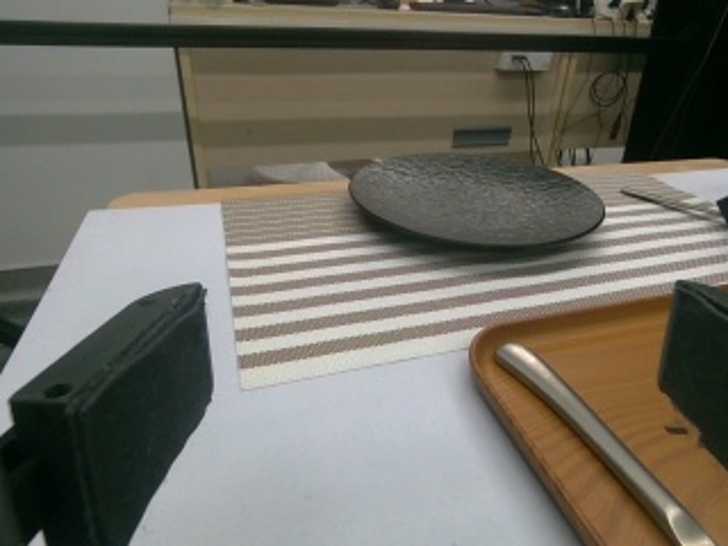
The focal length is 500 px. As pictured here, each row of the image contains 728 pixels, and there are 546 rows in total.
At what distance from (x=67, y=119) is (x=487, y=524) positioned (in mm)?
1403

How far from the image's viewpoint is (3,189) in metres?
1.278

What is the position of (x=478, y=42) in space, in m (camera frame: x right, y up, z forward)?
(0.270, 0.541, 1.141)

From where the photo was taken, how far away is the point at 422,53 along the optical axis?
1.422 meters

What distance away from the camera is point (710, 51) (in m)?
1.252

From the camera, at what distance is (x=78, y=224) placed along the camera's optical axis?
1.371 m

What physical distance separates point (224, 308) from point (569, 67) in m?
1.623

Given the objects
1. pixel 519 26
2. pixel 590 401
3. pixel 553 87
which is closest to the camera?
pixel 590 401

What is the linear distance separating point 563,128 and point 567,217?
1450mm

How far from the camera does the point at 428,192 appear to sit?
430mm

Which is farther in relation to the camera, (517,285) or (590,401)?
(517,285)

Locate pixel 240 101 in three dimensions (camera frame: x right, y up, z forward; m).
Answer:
(-0.338, 0.471, 1.362)

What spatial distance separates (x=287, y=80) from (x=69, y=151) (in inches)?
23.26

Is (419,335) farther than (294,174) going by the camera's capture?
No

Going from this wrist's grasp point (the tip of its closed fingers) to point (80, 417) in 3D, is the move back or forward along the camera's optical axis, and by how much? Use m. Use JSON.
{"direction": "back", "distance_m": 0.054}

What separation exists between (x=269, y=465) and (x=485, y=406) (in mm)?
98

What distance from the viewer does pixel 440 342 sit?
0.264m

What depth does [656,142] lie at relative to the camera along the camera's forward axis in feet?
4.672

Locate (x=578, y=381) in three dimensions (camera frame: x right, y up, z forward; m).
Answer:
(0.104, -0.052, 0.235)

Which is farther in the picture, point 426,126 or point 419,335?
point 426,126

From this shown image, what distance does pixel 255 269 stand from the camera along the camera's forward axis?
32.8 cm

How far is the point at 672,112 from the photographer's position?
1.360 meters

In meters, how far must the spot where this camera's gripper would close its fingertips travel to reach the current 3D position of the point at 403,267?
0.222

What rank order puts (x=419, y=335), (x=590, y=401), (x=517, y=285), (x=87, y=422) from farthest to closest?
1. (x=517, y=285)
2. (x=419, y=335)
3. (x=590, y=401)
4. (x=87, y=422)

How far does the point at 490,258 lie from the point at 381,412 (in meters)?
0.170

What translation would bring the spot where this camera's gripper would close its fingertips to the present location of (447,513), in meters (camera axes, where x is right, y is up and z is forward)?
(0.017, -0.080, 0.064)

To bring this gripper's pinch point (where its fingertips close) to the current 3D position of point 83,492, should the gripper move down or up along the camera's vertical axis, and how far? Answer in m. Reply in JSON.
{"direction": "down", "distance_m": 0.019}
